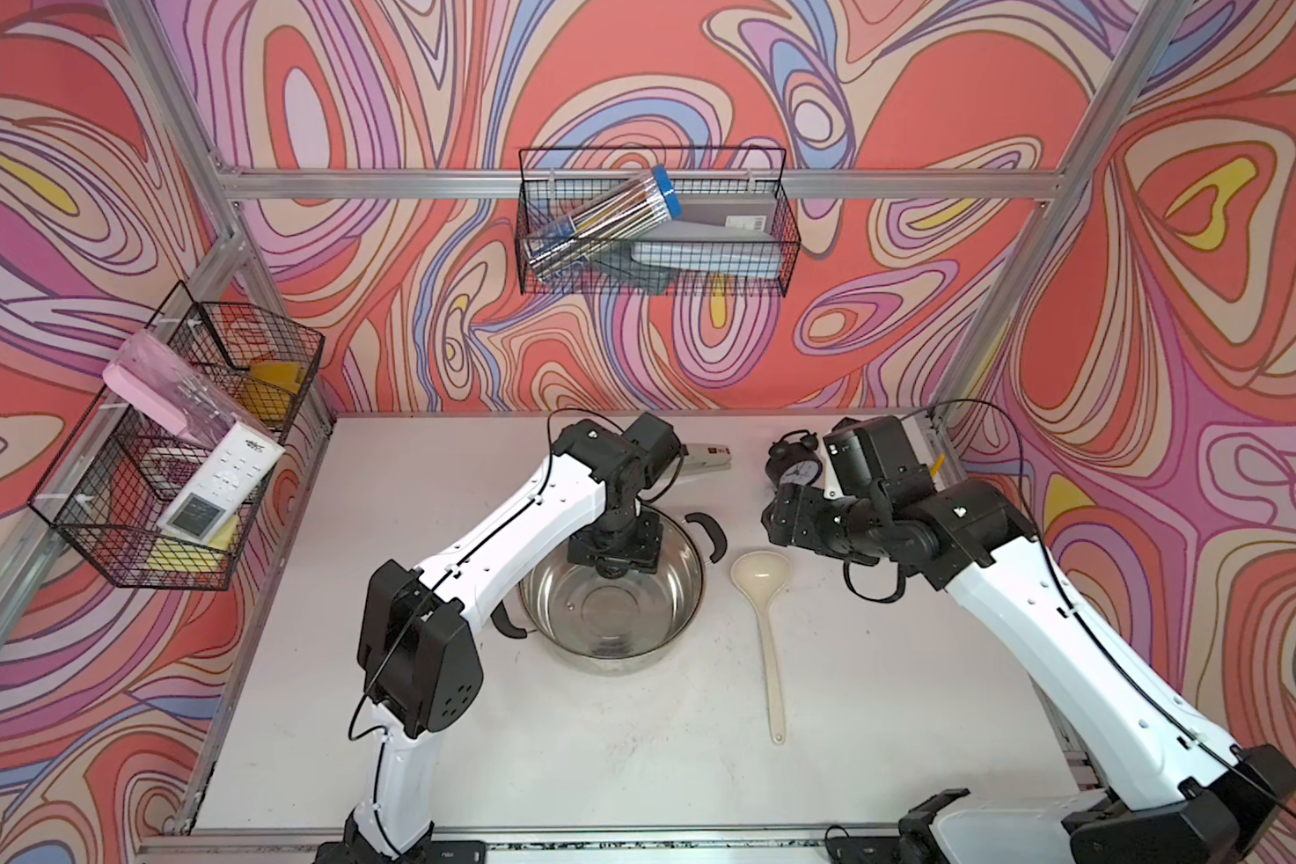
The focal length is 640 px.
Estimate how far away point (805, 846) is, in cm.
78.0
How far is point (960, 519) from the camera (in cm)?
49.4
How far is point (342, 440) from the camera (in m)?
1.225
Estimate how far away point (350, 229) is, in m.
0.980
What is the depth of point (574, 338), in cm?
114.3
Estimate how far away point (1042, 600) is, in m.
0.458
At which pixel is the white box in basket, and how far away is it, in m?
(727, 234), 0.900 m
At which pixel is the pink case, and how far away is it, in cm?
(192, 399), 73.4 cm
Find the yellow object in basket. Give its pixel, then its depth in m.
(268, 390), 0.790 m
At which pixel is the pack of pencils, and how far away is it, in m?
(651, 201), 0.790 m
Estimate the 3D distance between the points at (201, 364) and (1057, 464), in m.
1.166
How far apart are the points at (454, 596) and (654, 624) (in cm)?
51.6
